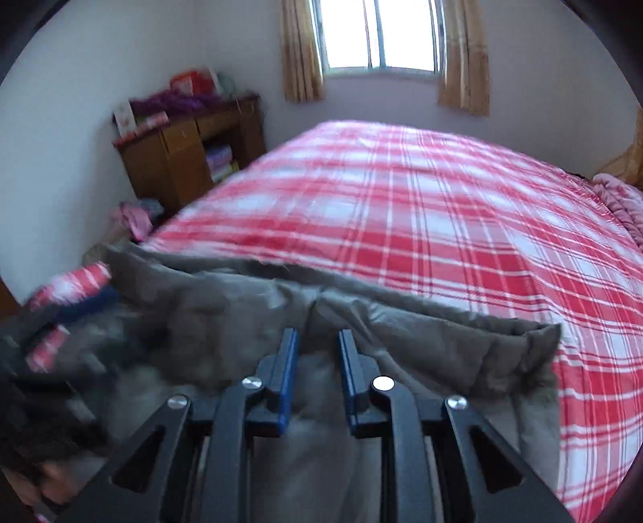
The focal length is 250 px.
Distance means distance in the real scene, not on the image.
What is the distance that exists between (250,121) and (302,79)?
0.59 metres

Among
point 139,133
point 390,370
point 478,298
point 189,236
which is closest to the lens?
point 390,370

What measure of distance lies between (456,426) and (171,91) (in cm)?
205.4

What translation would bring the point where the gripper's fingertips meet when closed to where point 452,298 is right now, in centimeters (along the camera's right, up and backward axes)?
(15.1, 1.0, -11.2)

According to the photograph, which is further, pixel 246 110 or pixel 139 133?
pixel 246 110

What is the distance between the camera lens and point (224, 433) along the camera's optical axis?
53mm

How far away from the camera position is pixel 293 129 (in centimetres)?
197.1

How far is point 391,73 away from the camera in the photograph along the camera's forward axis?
1.38 meters

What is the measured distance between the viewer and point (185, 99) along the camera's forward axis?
1.16 m

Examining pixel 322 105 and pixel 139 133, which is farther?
pixel 322 105

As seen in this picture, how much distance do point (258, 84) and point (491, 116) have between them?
2009 millimetres

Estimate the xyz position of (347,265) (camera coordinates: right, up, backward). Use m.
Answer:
(0.038, 0.011, -0.292)

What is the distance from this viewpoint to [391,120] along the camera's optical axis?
1654mm

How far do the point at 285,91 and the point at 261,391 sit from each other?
2247 mm

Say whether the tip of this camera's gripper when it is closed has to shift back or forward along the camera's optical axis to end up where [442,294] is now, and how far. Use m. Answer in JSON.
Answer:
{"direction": "forward", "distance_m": 0.117}

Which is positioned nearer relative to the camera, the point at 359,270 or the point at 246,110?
the point at 359,270

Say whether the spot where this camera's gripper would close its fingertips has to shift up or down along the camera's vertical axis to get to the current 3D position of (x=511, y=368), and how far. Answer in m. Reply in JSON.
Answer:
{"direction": "down", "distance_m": 0.028}

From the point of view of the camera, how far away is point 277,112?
1.88 metres

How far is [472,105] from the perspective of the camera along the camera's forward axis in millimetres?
1208

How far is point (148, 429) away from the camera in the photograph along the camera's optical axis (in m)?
0.05

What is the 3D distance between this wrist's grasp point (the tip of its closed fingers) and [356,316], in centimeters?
3.7

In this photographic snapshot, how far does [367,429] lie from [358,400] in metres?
0.01

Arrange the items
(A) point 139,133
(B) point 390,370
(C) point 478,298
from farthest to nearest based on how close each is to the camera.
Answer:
(A) point 139,133
(C) point 478,298
(B) point 390,370

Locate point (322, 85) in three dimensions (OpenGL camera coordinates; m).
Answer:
(0.059, 1.524, -1.555)

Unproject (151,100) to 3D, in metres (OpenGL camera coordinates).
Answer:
(-1.062, 1.130, -1.030)

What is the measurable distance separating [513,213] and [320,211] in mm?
385

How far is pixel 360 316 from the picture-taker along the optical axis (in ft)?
0.51
